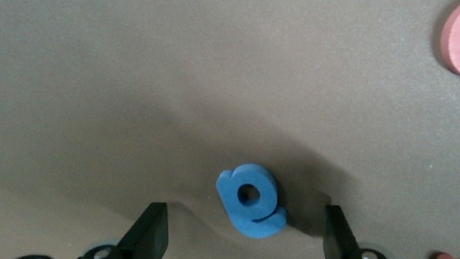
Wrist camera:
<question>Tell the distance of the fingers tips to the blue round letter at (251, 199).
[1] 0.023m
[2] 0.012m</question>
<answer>1</answer>
